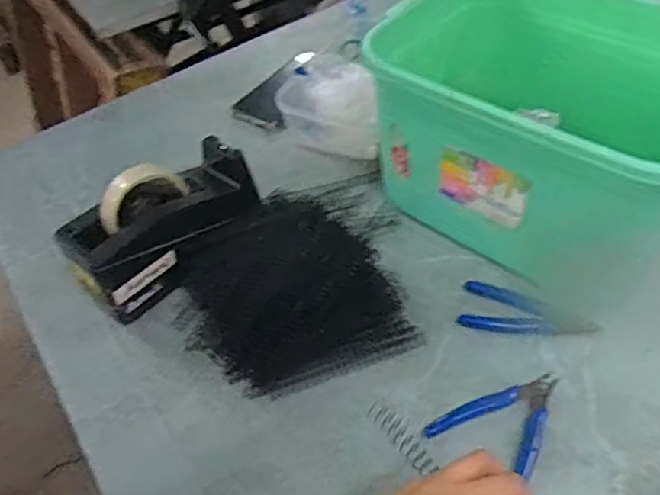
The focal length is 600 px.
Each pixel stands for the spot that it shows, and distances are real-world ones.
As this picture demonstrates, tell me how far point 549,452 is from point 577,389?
2.67 inches

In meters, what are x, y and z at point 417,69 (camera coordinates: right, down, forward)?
(0.102, -0.207, 0.709)

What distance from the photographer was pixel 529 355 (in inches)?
21.87

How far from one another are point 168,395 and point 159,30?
4.185 feet

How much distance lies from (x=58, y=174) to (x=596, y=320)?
776mm

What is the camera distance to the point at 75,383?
1.997ft

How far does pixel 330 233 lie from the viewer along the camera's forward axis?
60.3 centimetres

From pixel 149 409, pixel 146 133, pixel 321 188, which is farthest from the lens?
pixel 146 133

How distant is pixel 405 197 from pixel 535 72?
0.224 metres

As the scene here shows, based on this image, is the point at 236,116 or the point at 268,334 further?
the point at 236,116

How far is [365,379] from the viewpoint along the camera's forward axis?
1.792ft

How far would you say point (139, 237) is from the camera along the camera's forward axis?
592mm

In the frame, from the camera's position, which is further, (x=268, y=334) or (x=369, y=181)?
(x=369, y=181)

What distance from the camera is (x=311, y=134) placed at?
797mm

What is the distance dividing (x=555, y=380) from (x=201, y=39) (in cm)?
132.2

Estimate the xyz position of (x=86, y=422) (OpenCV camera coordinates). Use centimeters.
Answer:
(-23.2, 16.7, 56.6)

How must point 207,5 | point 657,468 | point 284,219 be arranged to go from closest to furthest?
point 657,468 → point 284,219 → point 207,5

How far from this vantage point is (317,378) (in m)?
0.551

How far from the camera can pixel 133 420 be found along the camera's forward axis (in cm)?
55.2

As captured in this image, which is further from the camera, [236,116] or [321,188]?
[236,116]

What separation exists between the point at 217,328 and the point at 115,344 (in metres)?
0.133

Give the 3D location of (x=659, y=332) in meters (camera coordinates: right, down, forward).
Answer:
(0.306, 0.080, 0.563)

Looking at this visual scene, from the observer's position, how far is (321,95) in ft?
2.521
